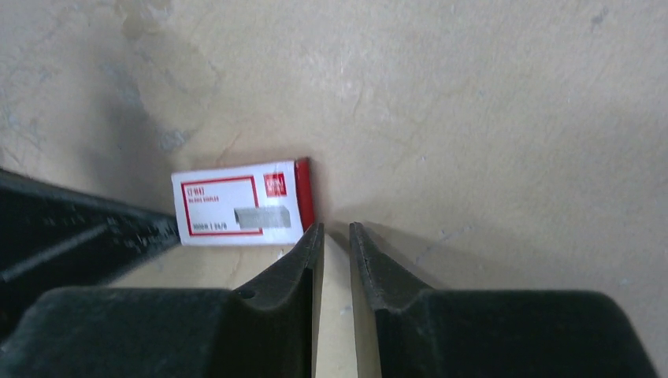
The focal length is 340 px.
Q: What's the distance to the point at column 521, row 68 from the camera position? A rough figure will do. Answer in a sentence.
A: The point at column 521, row 68 appears at a camera distance of 12 centimetres.
Q: In the actual world, the point at column 595, row 132 is how far from the point at column 302, row 147? A rough figure will do. Answer in a sentence.
A: In the real scene, the point at column 595, row 132 and the point at column 302, row 147 are separated by 11 centimetres, point to point.
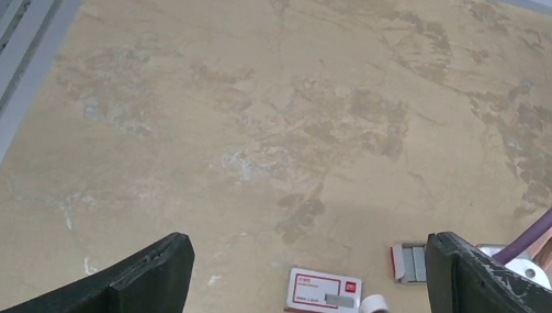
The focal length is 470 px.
Q: What's the distance to the point at column 356, row 14 from the camera position? A rough figure will do. Answer in a sentence.
A: The point at column 356, row 14 appears at a camera distance of 61 centimetres.
Q: In the actual world, the point at column 408, row 255 is how far from the point at column 46, row 278? A rough figure will do. Answer in a sentence.
A: In the real scene, the point at column 408, row 255 and the point at column 46, row 278 are separated by 33 centimetres, point to point.
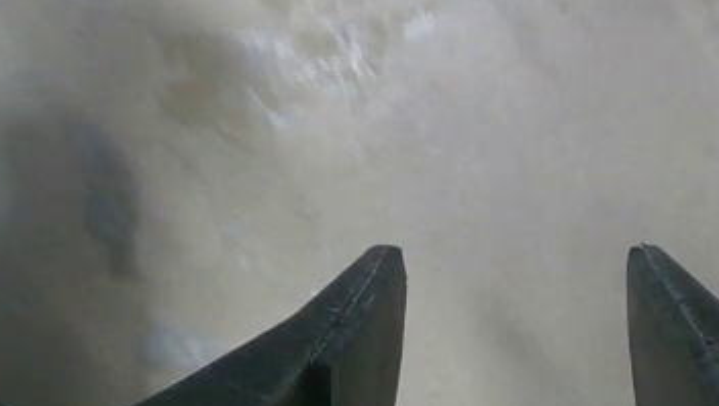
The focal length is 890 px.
Q: What's the distance to the point at column 309, row 249 from the camera position? A rough figure will do. Answer in a sentence.
A: The point at column 309, row 249 appears at a camera distance of 23 centimetres.
Q: In the actual world, the point at column 515, row 370 is how far from the point at column 399, row 92? A rough figure will do. Answer in a sentence.
A: In the real scene, the point at column 515, row 370 and the point at column 399, row 92 are separated by 8 centimetres, point to point.
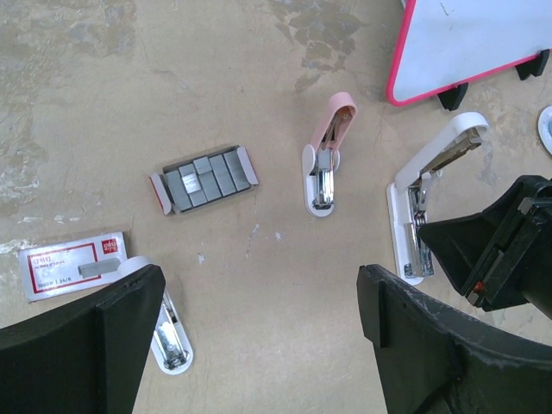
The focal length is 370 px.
Q: What's the distance to the point at column 426, row 92 from the camera position? A rough figure will do. Answer in a sentence.
A: The point at column 426, row 92 appears at a camera distance of 37 centimetres.
Q: In the actual world, the point at column 367, row 196 is how far from the point at column 78, row 373? A rough figure will do. Answer in a sentence.
A: In the real scene, the point at column 367, row 196 and the point at column 78, row 373 are separated by 32 centimetres, point to point.
